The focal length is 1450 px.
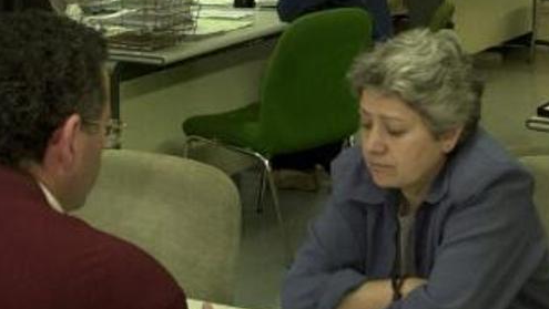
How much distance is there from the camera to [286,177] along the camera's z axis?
241 inches

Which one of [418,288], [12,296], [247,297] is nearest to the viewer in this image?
[12,296]

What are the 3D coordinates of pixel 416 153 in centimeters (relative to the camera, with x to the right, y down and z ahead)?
(24, 0, 251)

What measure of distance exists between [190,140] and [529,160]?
2564 mm

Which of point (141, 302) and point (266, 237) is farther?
point (266, 237)

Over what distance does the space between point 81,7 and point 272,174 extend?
1001 mm

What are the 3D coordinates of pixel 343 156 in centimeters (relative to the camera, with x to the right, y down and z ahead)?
(13, 0, 267)

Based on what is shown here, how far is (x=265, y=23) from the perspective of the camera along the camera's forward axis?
5.80m

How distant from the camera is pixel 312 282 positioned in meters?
2.51

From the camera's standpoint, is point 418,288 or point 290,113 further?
point 290,113

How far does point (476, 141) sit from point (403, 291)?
303mm

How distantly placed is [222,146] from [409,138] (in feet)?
9.34

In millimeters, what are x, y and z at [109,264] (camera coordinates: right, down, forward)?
(-190, 126, 1658)

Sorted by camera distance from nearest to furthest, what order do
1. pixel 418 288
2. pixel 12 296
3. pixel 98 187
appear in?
1. pixel 12 296
2. pixel 418 288
3. pixel 98 187

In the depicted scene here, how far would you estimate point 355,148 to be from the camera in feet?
8.75

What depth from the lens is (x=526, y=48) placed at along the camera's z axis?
9.33m

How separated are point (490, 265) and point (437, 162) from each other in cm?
23

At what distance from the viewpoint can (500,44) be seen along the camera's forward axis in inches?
357

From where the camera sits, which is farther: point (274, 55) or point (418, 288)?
point (274, 55)

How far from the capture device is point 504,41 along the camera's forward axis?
9.06 m

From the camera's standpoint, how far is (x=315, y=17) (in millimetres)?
4923

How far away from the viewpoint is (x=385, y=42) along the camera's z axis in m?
2.62

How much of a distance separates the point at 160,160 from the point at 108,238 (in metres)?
1.20
